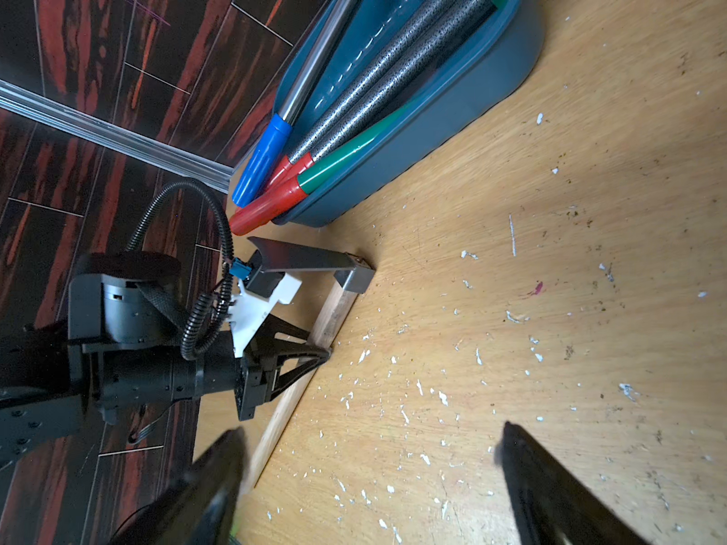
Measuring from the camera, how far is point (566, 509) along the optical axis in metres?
0.066

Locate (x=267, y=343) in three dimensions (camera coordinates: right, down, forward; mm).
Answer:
(-97, 66, 309)

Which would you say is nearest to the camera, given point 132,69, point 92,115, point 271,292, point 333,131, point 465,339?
point 465,339

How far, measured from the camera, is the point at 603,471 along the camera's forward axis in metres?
0.171

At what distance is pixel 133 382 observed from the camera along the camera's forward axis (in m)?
0.255

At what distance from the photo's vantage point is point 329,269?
306 mm

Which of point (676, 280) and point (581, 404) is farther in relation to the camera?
point (581, 404)

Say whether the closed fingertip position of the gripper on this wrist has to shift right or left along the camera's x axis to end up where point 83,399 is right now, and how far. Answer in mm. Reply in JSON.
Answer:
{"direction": "left", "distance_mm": 212}

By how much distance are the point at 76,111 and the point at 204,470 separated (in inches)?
37.24

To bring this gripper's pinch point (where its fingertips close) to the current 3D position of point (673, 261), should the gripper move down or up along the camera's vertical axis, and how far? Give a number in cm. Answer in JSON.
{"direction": "up", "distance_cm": 5.6}

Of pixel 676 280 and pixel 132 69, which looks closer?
pixel 676 280

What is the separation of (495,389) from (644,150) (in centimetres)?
17.0

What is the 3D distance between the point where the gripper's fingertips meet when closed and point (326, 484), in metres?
0.294

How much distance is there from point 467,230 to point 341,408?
0.221m

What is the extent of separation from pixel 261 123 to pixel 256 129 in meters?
0.029

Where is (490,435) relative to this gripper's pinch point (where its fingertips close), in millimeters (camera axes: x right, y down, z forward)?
(90, 59, 123)

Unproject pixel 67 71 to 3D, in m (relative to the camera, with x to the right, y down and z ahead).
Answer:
(-0.579, -0.367, 0.595)

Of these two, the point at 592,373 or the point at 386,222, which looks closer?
the point at 592,373

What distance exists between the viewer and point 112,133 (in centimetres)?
73.8

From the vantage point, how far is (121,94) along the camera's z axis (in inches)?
25.45

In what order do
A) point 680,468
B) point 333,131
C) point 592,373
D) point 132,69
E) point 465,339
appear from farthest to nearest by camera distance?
point 132,69
point 333,131
point 465,339
point 592,373
point 680,468

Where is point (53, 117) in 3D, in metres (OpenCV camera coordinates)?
(-0.689, -0.322, 0.679)

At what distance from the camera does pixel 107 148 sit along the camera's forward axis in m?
0.755

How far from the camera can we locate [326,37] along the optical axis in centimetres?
32.3

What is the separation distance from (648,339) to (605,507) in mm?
147

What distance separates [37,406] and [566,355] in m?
0.356

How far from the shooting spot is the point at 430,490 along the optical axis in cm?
24.5
